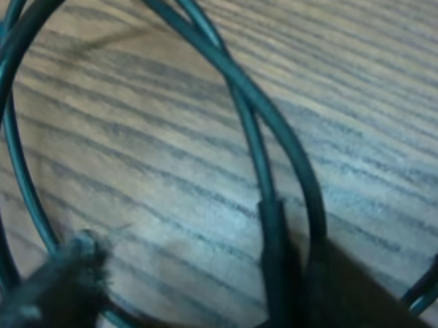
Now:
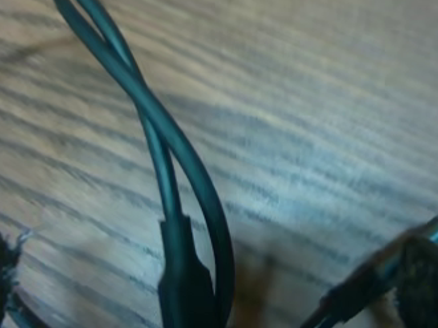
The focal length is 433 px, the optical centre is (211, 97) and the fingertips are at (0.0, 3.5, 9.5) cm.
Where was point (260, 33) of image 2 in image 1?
[309, 24]
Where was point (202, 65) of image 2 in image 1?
[250, 56]
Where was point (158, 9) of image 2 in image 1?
[206, 1]
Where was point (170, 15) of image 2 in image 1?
[218, 7]
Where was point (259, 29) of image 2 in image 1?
[308, 20]
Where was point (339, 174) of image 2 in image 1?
[390, 163]
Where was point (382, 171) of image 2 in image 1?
[435, 161]
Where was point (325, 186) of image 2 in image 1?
[376, 175]
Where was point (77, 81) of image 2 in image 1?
[127, 71]
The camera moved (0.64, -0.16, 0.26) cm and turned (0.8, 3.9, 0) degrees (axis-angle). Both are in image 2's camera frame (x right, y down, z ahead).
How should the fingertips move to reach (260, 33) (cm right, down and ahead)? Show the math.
In image 1: (309, 24)
Lens distortion: small
Without the rotation = (309, 24) rotated by (-0.8, -3.9, 0) degrees = (278, 31)
Disparity in x = 278 - 260 = 18 px
Pixels from centre = 278 - 211 = 67 px
Depth = (focal length * move right - pixels from centre * move ahead) / disparity = (433 * 0.64 - 67 * 0.26) / 18 = (277.12 - 17.42) / 18 = 259.7 / 18 = 14.4 cm
Right of the camera = (x - centre x) * depth / focal length = (260 - 211) * 14.4 / 433 = 1.6 cm
Down from the camera = (y - centre y) * depth / focal length = (33 - 97) * 14.4 / 433 = -2.1 cm
From the fingertips = (right, down, depth) - fingertips = (1.6, -2.1, 14.4) - (0.0, 3.5, 9.5) = (1.6, -5.6, 4.9) cm
Between the fingers? no
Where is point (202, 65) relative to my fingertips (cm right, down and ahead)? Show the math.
In image 1: (250, 56)
Lens distortion: small
Without the rotation = (250, 56) rotated by (-0.8, -3.9, 0) degrees = (220, 62)
Disparity in x = 220 - 202 = 18 px
Pixels from centre = 220 - 211 = 9 px
Depth = (focal length * move right - pixels from centre * move ahead) / disparity = (433 * 0.64 - 9 * 0.26) / 18 = (277.12 - 2.34) / 18 = 274.78 / 18 = 15.3 cm
Right of the camera = (x - centre x) * depth / focal length = (202 - 211) * 15.3 / 433 = -0.3 cm
Down from the camera = (y - centre y) * depth / focal length = (65 - 97) * 15.3 / 433 = -1.1 cm
From the fingertips = (right, down, depth) - fingertips = (-0.3, -1.1, 15.3) - (0.0, 3.5, 9.5) = (-0.3, -4.6, 5.8) cm
Between the fingers? no
